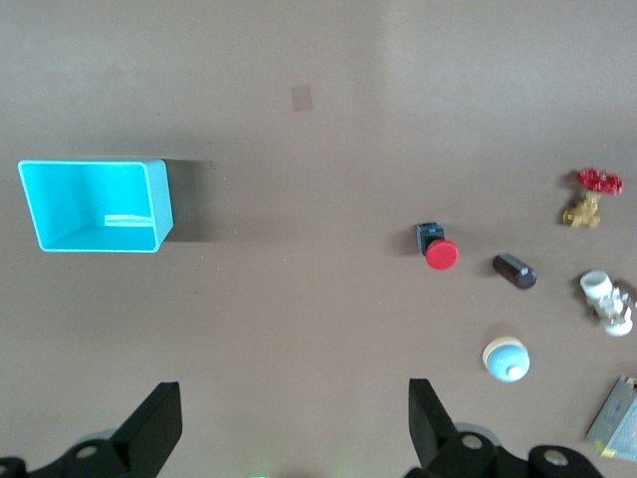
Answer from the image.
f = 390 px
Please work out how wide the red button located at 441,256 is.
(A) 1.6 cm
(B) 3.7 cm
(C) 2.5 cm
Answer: (B) 3.7 cm
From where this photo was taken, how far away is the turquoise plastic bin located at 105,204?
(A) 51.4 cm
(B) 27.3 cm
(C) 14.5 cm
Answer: (A) 51.4 cm
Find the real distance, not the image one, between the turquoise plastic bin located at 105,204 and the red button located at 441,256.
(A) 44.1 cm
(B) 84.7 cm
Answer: (A) 44.1 cm
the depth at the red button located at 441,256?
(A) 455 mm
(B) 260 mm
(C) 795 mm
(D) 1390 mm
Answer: (A) 455 mm
